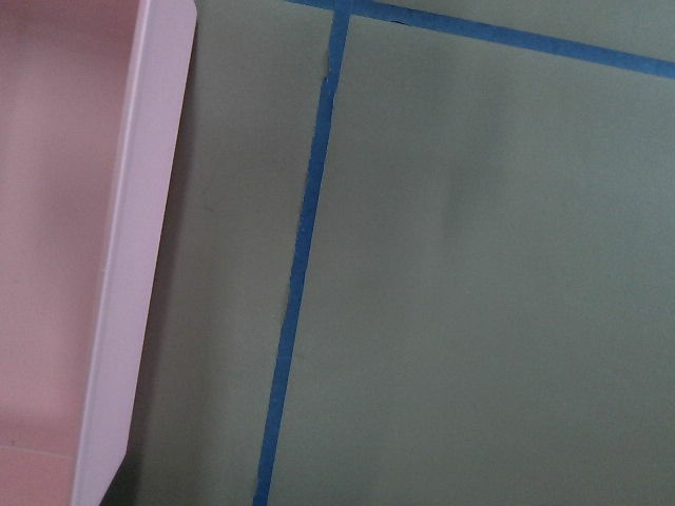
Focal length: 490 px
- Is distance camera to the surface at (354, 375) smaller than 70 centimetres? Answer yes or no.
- Yes.
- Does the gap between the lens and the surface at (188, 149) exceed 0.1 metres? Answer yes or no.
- Yes.
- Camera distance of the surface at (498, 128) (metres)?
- I'd estimate 0.317 metres.
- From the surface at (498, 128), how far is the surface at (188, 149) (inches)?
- Looks like 7.9 inches.
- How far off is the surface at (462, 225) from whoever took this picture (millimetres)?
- Its depth is about 323 millimetres.
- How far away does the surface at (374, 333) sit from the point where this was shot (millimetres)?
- Around 328 millimetres.
